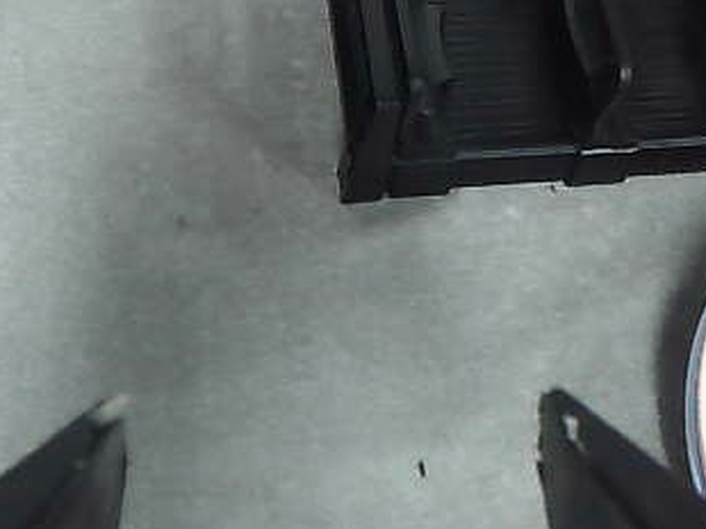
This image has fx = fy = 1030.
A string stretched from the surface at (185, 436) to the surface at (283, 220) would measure 0.087 meters.
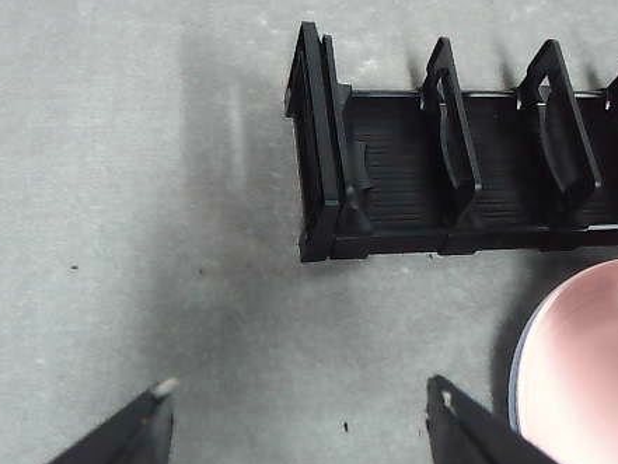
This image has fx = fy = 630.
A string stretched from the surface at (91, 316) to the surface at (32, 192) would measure 0.088 meters.
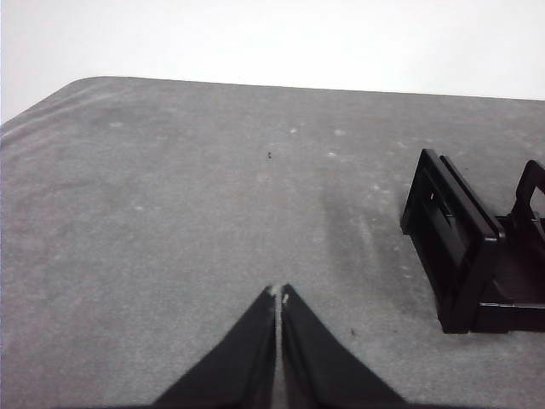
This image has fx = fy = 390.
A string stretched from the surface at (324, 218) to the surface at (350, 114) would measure 0.292 meters.
